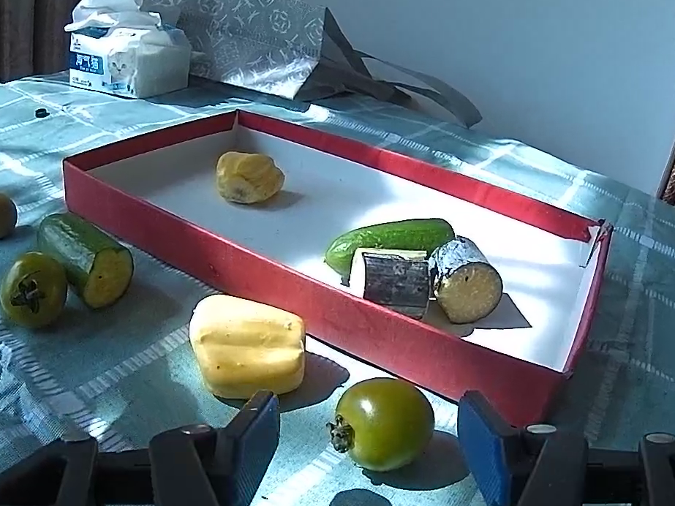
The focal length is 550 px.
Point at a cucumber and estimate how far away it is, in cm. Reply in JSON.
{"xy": [99, 268], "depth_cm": 22.9}
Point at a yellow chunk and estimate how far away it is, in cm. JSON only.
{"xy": [249, 347], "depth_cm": 21.3}
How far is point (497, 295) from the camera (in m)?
0.279
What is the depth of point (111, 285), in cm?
23.9
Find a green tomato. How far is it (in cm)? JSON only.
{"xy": [383, 423], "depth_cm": 18.0}
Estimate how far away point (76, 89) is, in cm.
56.7
